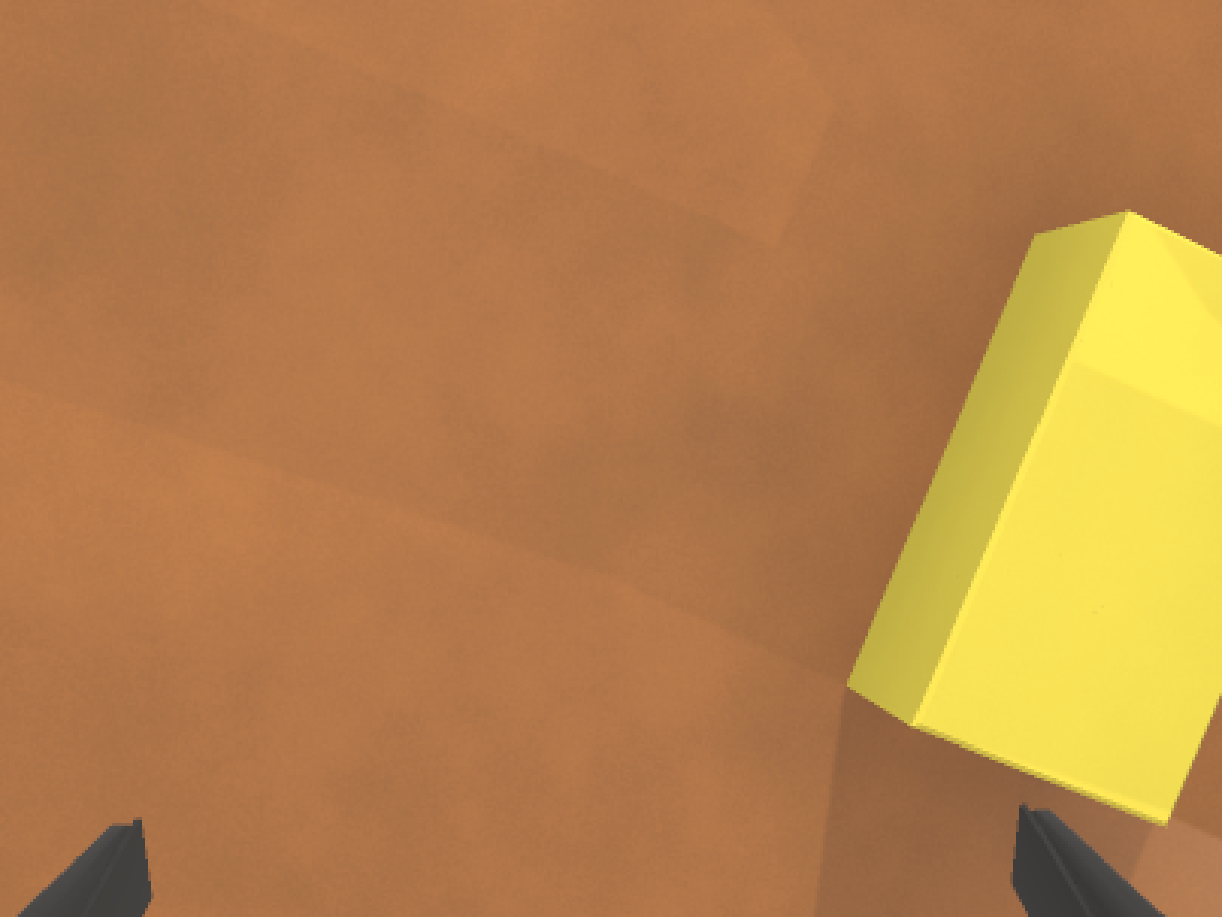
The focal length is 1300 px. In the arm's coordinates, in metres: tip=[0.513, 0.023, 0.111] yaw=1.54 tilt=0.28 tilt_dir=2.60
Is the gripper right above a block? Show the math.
Block: pixel (1111, 509)
Going straight down, the gripper lands at: (510, 675)
Gap right in the picture: about 0.098 m
Gap up in the picture: about 0.031 m
Picture right, in the arm's axes = (cos(yaw), sin(yaw)) = (cos(1.54), sin(1.54)) = (0.031, 1.000)
Picture up, in the arm's axes = (-sin(yaw), cos(yaw)) = (-1.000, 0.031)
Move = gap right * picture right + gap up * picture up = 0.098 * (0.031, 1.000) + 0.031 * (-1.000, 0.031) = (-0.028, 0.099) m
Target = tip + move = (0.513, 0.023) + (-0.028, 0.099) = (0.485, 0.122) m
Distance to move = sqrt((-0.028)^2 + 0.099^2) = 0.103 m
Lined up (within 0.02 m)? 0.103 >= 0.02, so no
